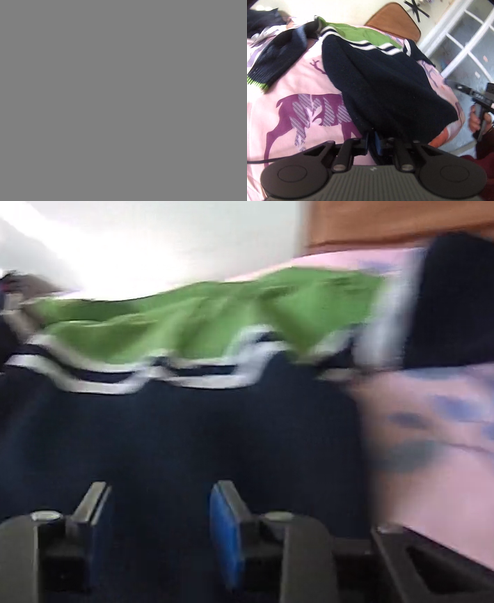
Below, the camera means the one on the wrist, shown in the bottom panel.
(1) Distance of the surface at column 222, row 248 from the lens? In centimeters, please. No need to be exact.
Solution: 53
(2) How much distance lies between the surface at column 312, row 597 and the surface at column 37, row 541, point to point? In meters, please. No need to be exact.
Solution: 0.05
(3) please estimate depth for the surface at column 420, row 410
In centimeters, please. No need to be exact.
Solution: 26
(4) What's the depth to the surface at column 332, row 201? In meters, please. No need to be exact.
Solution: 0.45
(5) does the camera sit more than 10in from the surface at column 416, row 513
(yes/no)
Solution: no
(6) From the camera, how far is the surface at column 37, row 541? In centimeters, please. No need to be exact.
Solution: 8
